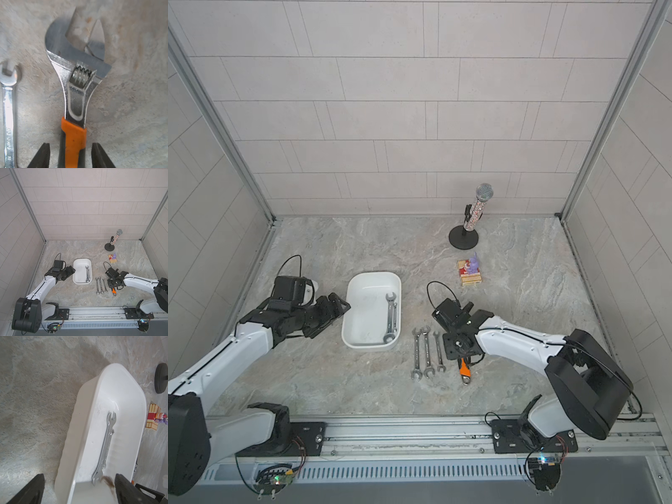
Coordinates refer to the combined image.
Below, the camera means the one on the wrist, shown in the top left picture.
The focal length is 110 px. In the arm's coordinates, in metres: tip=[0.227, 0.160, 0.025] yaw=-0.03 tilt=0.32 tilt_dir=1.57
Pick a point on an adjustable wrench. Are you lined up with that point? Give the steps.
Adjustable wrench: at (76, 75)
Going straight down, the gripper lands at: (72, 145)
Gap right in the picture ~ 0.002 m
Gap up in the picture ~ 0.055 m
Picture right, in the arm's axes = (cos(yaw), sin(yaw)) = (cos(-0.03), sin(-0.03)) = (1.000, -0.030)
Picture up, in the arm's axes = (-sin(yaw), cos(yaw)) = (0.030, 1.000)
Move = gap right * picture right + gap up * picture up = 0.002 * (1.000, -0.030) + 0.055 * (0.030, 1.000) = (0.004, 0.055) m
Goal = tip + move = (0.227, 0.160) + (0.004, 0.055) = (0.231, 0.215) m
Length of the move = sqrt(0.004**2 + 0.055**2) = 0.055 m
Lined up (within 0.02 m)? 0.055 >= 0.02, so no
